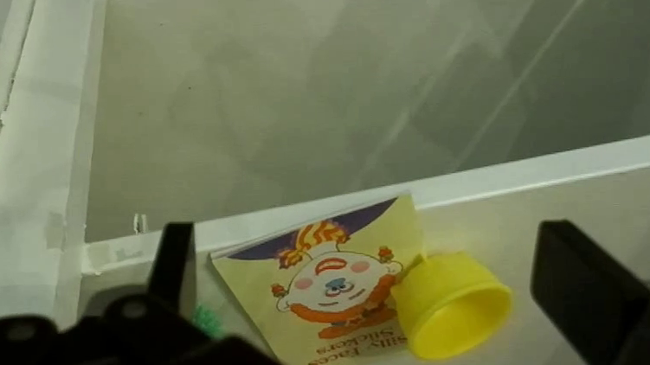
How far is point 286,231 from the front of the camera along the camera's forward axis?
1.018 ft

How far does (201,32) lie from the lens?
54.5 cm

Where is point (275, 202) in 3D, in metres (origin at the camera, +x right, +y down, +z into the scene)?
(-0.057, 0.023, 0.716)

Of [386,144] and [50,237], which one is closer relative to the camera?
[50,237]

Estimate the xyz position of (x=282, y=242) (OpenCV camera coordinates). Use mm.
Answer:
(-21, 30, 314)

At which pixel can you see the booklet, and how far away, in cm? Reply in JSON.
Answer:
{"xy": [332, 284], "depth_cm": 34.9}

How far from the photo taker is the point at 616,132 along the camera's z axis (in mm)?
748

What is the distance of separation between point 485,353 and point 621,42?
0.373m

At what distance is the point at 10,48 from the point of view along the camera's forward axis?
386mm

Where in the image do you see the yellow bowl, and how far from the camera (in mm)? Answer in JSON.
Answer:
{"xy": [453, 304], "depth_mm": 345}

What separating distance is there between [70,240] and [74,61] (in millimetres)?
149

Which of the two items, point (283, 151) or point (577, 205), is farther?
point (283, 151)

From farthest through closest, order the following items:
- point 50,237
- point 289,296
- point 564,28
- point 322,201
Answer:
point 564,28
point 289,296
point 322,201
point 50,237

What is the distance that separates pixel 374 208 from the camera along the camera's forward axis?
0.310 meters

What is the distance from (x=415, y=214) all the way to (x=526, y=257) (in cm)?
8.8

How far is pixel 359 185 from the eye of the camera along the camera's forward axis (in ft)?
2.372

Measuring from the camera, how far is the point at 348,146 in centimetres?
67.9

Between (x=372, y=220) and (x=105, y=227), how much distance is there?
1.514 feet

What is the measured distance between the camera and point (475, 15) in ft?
1.947
